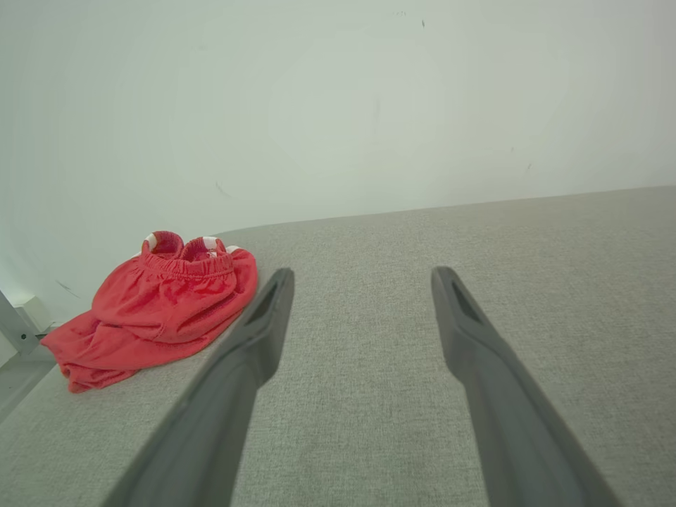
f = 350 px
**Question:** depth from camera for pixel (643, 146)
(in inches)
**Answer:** 22.4 inches

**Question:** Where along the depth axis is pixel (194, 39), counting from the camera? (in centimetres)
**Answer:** 56.9 centimetres

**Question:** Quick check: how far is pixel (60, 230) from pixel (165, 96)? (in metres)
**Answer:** 0.389 metres

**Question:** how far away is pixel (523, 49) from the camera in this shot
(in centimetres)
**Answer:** 52.9 centimetres

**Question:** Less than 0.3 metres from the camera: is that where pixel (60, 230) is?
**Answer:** No

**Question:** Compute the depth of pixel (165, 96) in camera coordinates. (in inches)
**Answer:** 24.0 inches

